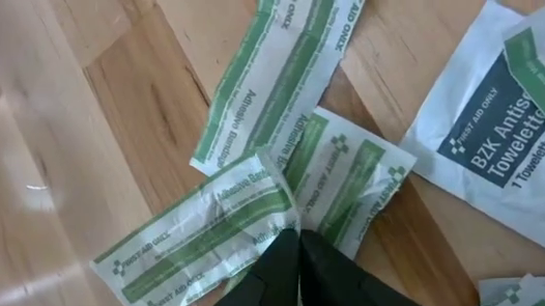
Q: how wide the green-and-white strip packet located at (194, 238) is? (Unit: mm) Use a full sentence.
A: The width of the green-and-white strip packet located at (194, 238) is 33 mm.
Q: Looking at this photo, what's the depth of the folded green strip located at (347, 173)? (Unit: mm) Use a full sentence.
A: The estimated depth of the folded green strip located at (347, 173) from the camera is 103 mm.
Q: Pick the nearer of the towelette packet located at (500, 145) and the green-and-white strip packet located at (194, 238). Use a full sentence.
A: Looking at the towelette packet located at (500, 145) and the green-and-white strip packet located at (194, 238), the camera sits closer to the towelette packet.
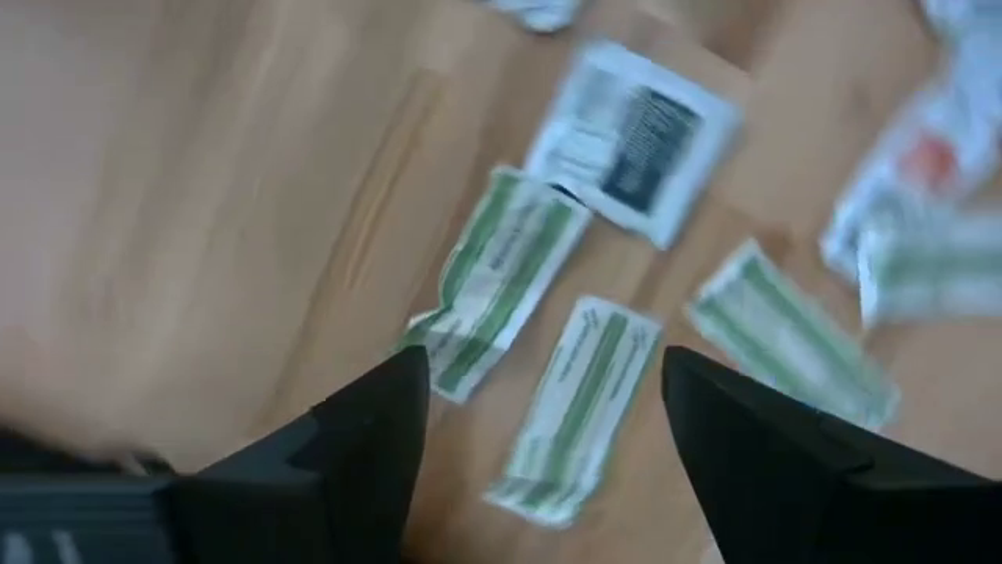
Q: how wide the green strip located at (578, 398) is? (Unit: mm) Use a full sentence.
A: The width of the green strip located at (578, 398) is 33 mm.
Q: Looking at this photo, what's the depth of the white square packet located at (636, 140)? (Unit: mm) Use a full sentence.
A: The estimated depth of the white square packet located at (636, 140) from the camera is 166 mm.
